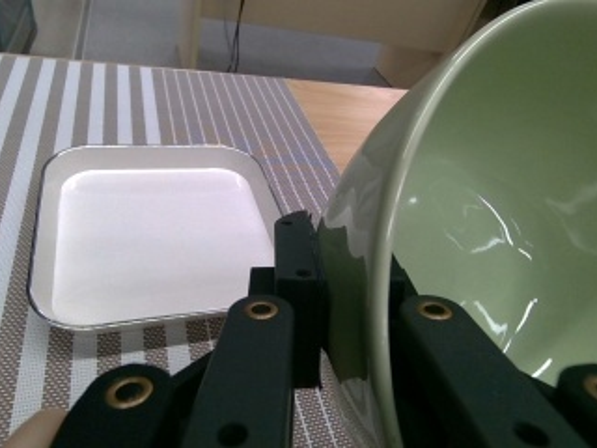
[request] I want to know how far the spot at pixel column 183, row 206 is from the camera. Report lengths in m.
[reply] Approximately 0.287m.
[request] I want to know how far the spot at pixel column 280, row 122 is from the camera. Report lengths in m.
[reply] Approximately 0.408m.
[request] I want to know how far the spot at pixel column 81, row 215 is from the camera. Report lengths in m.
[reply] Approximately 0.258m.
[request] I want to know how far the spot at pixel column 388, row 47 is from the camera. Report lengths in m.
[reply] Approximately 2.305m.
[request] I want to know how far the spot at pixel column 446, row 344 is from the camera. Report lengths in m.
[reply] Approximately 0.064m.
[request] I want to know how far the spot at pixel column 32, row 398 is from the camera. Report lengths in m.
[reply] Approximately 0.179m.
